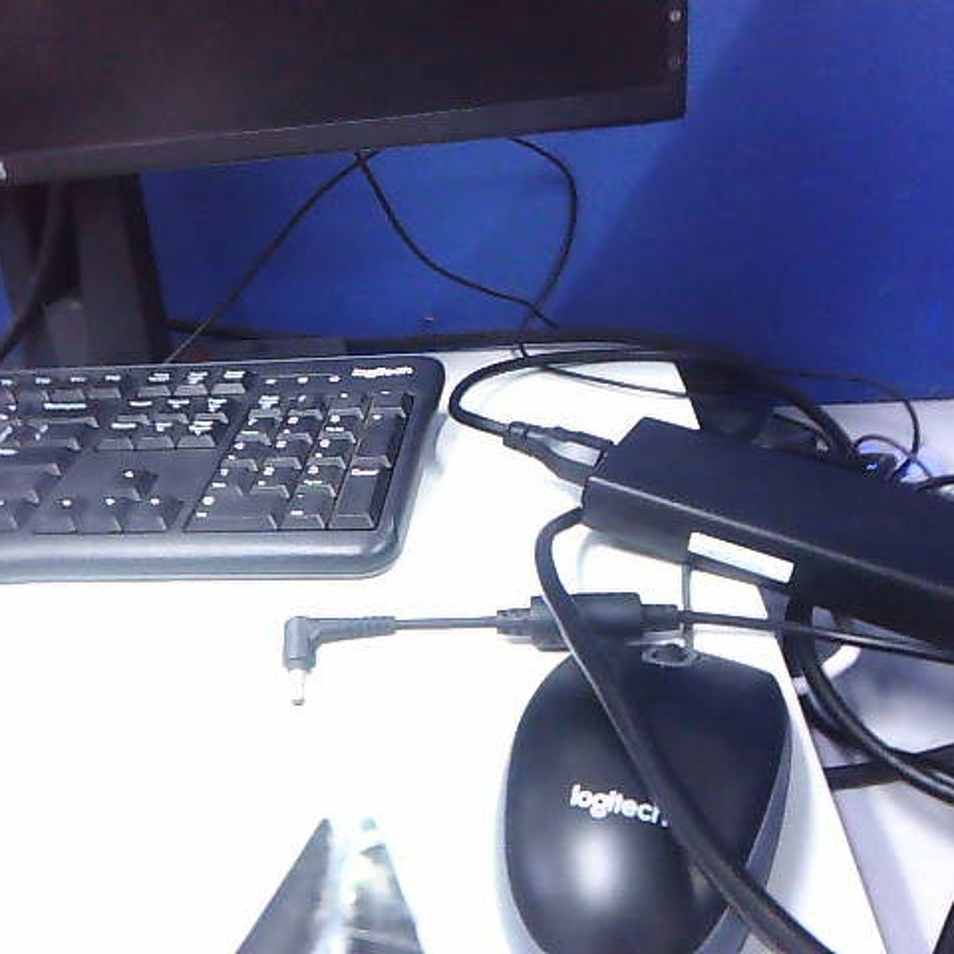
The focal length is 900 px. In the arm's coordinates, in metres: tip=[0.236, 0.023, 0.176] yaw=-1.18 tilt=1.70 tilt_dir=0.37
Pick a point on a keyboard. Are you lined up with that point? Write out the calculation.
Keyboard: pixel (239, 468)
Spot straight below the gripper: below the picture
Offset right in the picture ≈ -0.083 m
Offset up in the picture ≈ 0.272 m
Picture right, in the arm's axes = (cos(yaw), sin(yaw)) = (cos(-1.18), sin(-1.18)) = (0.381, -0.925)
Picture up, in the arm's axes = (-sin(yaw), cos(yaw)) = (0.925, 0.381)
Move = offset right * picture right + offset up * picture up = -0.083 * (0.381, -0.925) + 0.272 * (0.925, 0.381) = (0.220, 0.180) m
Goal = tip + move = (0.236, 0.023) + (0.220, 0.180) = (0.456, 0.203) m
Length of the move = sqrt(0.220^2 + 0.180^2) = 0.284 m
Lined up (within 0.02 m)? 0.284 >= 0.02, so no
